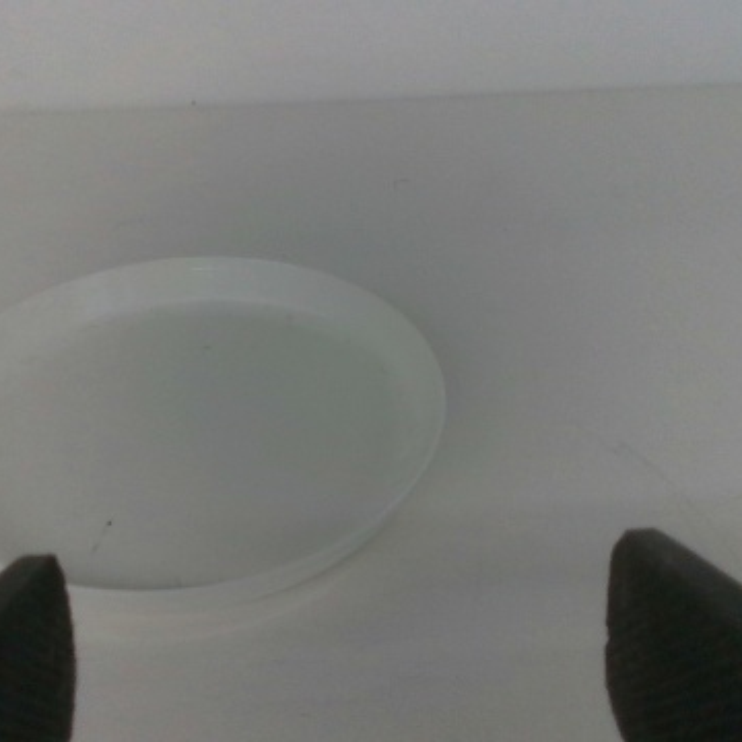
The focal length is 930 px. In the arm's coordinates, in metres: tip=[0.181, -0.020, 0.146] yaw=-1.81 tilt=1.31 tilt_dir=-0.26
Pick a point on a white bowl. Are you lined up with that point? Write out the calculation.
White bowl: pixel (182, 421)
Spot straight below the gripper: below the image
Offset right in the image ≈ -0.048 m
Offset up in the image ≈ 0.194 m
Image right, in the arm's axes = (cos(yaw), sin(yaw)) = (cos(-1.81), sin(-1.81)) = (-0.237, -0.972)
Image up, in the arm's axes = (-sin(yaw), cos(yaw)) = (0.972, -0.237)
Move = offset right × image right + offset up × image up = -0.048 × (-0.237, -0.972) + 0.194 × (0.972, -0.237) = (0.200, 0.001) m
Goal = tip + move = (0.181, -0.020) + (0.200, 0.001) = (0.381, -0.019) m
Distance to move = √(0.200² + 0.001²) = 0.200 m
Lined up (within 0.02 m)? 0.200 ≥ 0.02, so no
